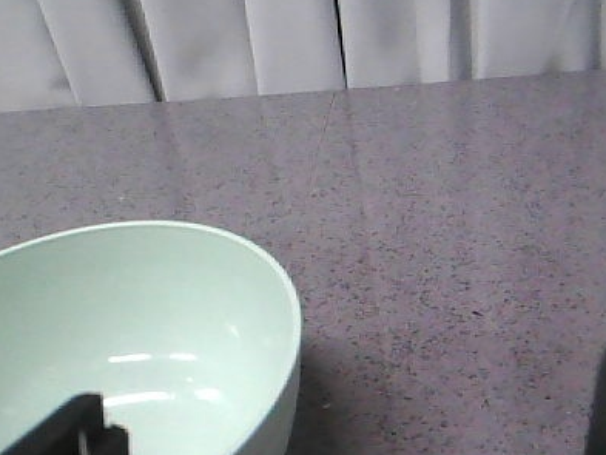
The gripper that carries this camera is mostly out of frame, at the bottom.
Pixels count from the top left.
Operator: By how much should the gripper move forward to bring its tips level with the bowl at 173,320 in millimetres? Return JSON.
Robot: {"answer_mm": 258}
Operator: Which side of the fingers is the bowl at 173,320 on, and how far over in millimetres? Return JSON. Count right as positive.
Robot: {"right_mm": -91}
